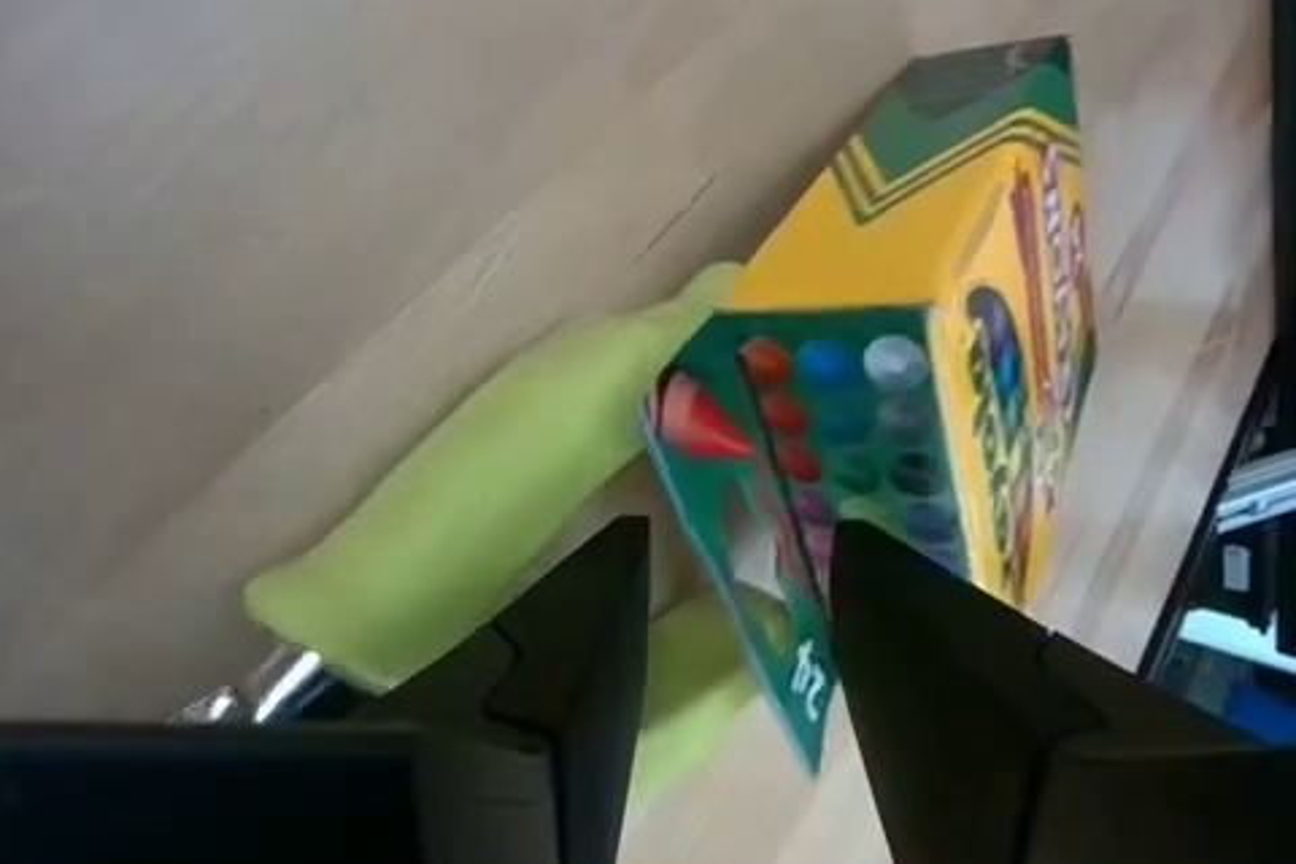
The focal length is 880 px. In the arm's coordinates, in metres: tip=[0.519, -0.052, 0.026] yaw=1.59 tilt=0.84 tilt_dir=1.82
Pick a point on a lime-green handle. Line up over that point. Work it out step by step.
Lime-green handle: at (484, 492)
Spot straight below the gripper: (710, 548)
Error right in the picture ≈ -0.027 m
Error up in the picture ≈ 0.011 m
Picture right, in the arm's axes = (cos(yaw), sin(yaw)) = (cos(1.59), sin(1.59)) = (-0.019, 1.000)
Picture up, in the arm's axes = (-sin(yaw), cos(yaw)) = (-1.000, -0.019)
Move = error right × picture right + error up × picture up = -0.027 × (-0.019, 1.000) + 0.011 × (-1.000, -0.019) = (-0.010, -0.027) m
New position = tip + move = (0.519, -0.052) + (-0.010, -0.027) = (0.509, -0.079) m
Length of the move = √((-0.010)² + (-0.027)²) = 0.029 m
Lined up before the move (within 0.02 m)? 0.029 ≥ 0.02, so no
